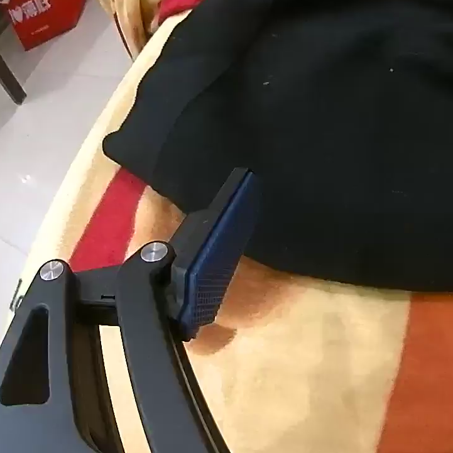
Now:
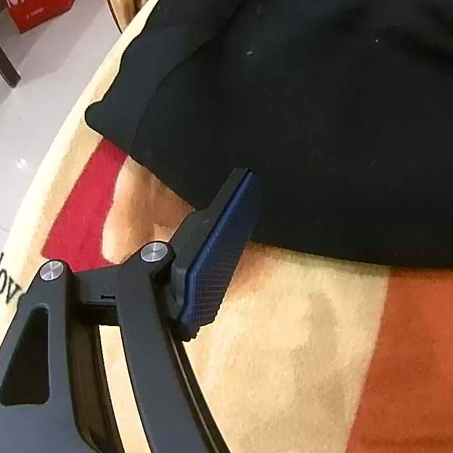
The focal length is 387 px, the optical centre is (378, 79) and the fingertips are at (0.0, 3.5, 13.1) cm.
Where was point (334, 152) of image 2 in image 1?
[355, 182]
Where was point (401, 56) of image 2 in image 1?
[419, 86]
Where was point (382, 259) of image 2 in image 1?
[402, 282]
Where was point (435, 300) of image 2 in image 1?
out of view
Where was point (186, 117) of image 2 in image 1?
[207, 150]
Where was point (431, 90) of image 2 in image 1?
[450, 119]
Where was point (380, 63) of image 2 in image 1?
[399, 93]
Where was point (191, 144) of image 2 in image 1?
[214, 177]
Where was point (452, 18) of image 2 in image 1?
out of view
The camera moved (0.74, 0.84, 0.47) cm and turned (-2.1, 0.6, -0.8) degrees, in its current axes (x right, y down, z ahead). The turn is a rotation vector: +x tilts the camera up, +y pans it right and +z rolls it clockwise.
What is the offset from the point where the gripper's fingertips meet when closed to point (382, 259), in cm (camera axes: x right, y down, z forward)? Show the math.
Match in image 1: (402, 282)
Lens distortion: too large to triangulate
Estimated depth ~ 14.7 cm
Right of the camera ~ 0.2 cm
Down from the camera ~ 7.4 cm
From the fingertips = (right, down, depth) - fingertips = (0.2, 7.4, 14.7) - (0.0, 3.5, 13.1) = (0.2, 3.9, 1.6) cm
Is that point where the fingertips would close? no
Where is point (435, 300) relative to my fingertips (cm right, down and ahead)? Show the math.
Match in image 1: out of view, so can't triangulate
Estimated depth ~ 14.0 cm
Right of the camera ~ 2.4 cm
Down from the camera ~ 9.2 cm
From the fingertips = (right, down, depth) - fingertips = (2.4, 9.2, 14.0) - (0.0, 3.5, 13.1) = (2.4, 5.7, 0.9) cm
Is that point where the fingertips would close? no
